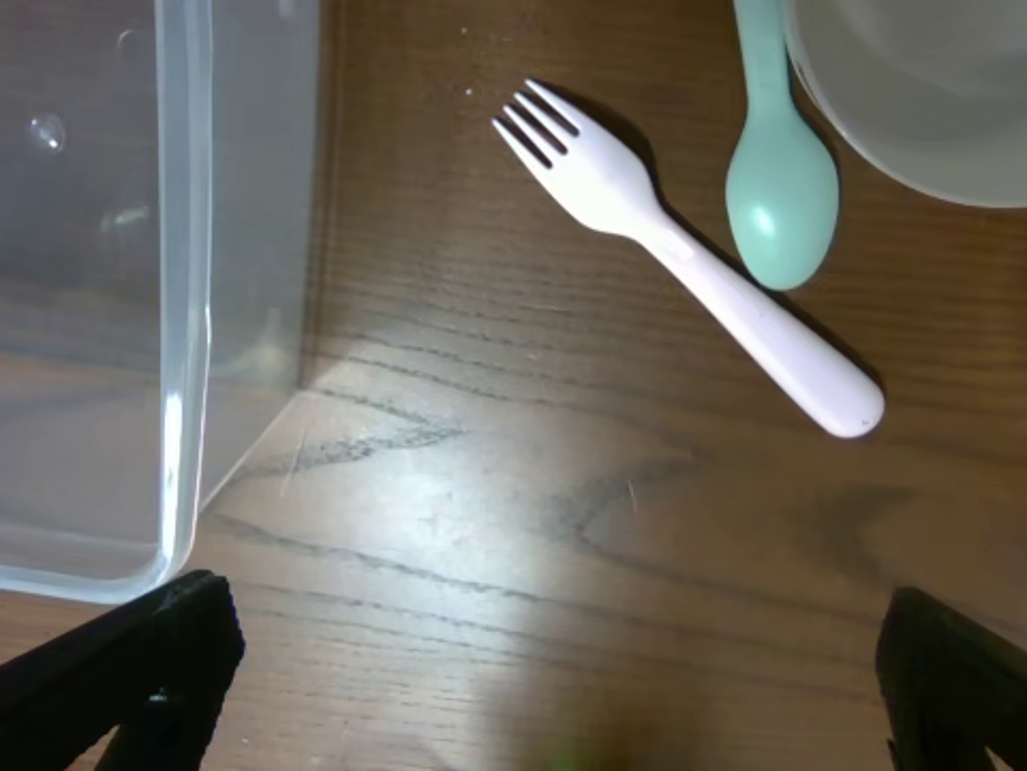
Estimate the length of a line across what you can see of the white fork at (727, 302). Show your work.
Physical size ≈ 15.3 cm
Edges: (522, 108), (864, 432)
Apparent size = sqrt((864 - 522)^2 + (432 - 108)^2) = 471 px
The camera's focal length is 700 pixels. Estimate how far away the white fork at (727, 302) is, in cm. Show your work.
Distance from the camera = focal length * physical size / apparent size = 700 * 15.3 / 471 = 22.7 cm
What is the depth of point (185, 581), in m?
0.086
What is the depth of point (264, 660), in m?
0.286
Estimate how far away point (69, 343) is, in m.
0.244
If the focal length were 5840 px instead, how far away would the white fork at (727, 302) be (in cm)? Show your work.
Distance from the camera = focal length * physical size / apparent size = 5840 * 15.3 / 471 = 189.7 cm
